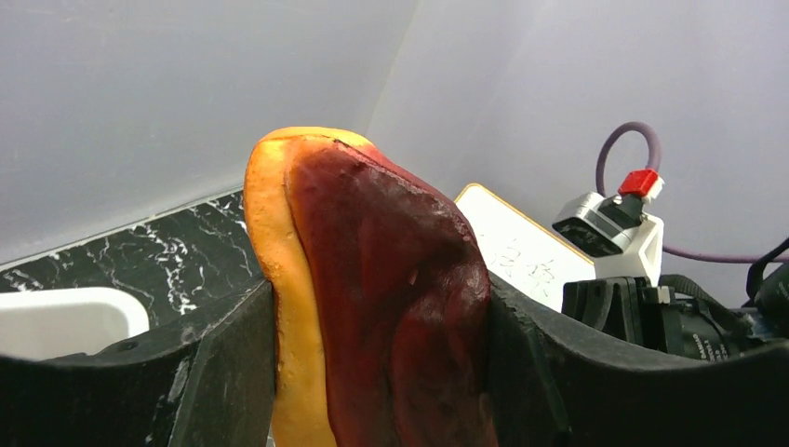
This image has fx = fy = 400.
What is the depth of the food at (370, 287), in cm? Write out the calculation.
Real size ≈ 6.1 cm
Edges: (277, 292), (489, 282)
Size in pixels = √((489 - 277)² + (292 - 282)²) = 212 px
Distance from the camera = focal length × real size / size in pixels = 400 × 6.1 / 212 = 11.5 cm
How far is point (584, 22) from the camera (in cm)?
66.2
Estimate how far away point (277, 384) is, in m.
0.122
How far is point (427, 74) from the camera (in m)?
0.862
